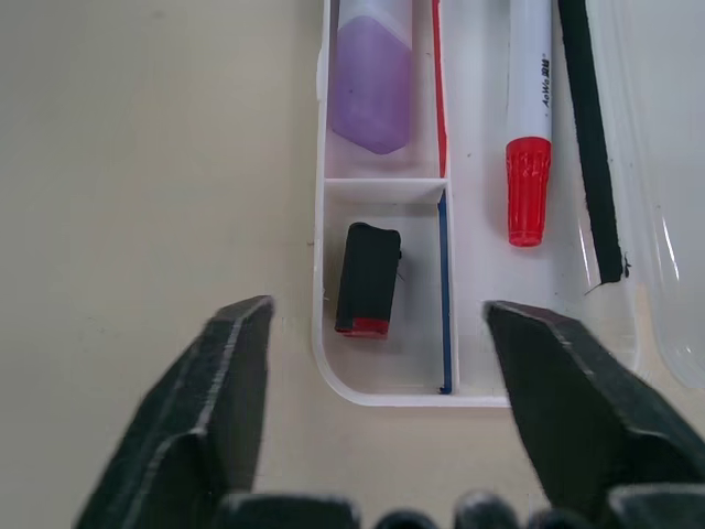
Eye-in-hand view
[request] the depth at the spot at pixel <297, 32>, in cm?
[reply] 15.9 centimeters
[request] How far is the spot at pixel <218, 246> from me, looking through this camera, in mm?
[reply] 139 millimeters
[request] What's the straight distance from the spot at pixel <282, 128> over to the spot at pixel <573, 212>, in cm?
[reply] 9.8 centimeters
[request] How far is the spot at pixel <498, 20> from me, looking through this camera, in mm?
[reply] 152 millimeters
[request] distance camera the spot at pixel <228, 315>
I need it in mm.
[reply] 85 millimeters
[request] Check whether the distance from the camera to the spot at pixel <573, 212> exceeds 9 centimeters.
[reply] Yes
